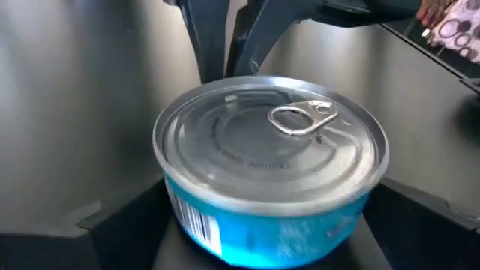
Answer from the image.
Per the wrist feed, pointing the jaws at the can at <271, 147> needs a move up.
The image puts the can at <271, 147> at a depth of 3.2 in.
